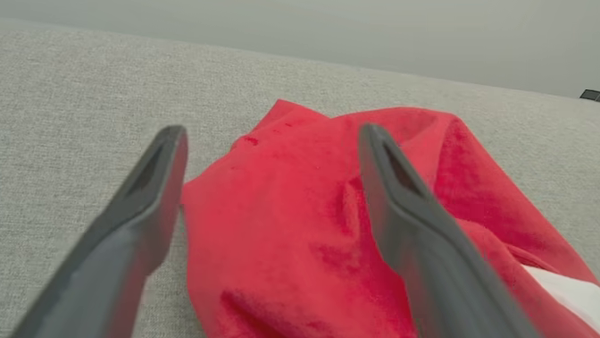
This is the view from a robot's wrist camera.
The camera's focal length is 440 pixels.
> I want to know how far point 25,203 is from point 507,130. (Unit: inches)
approx. 15.8 inches
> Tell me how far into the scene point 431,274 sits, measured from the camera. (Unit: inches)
approx. 2.9 inches
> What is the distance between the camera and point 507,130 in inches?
approx. 16.9 inches
